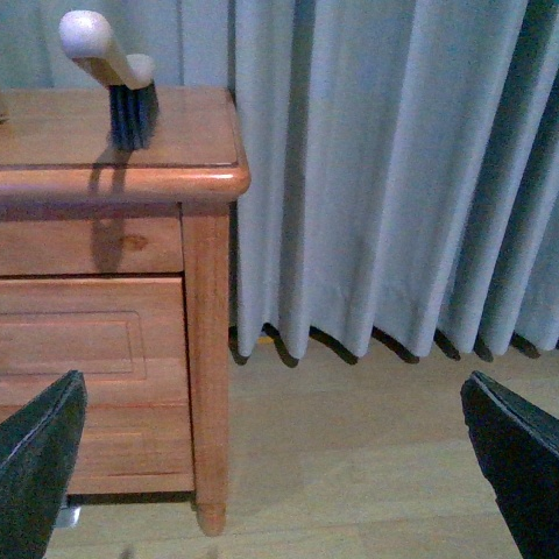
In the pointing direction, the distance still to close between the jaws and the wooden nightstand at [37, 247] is eleven inches.
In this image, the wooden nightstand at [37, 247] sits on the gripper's left.
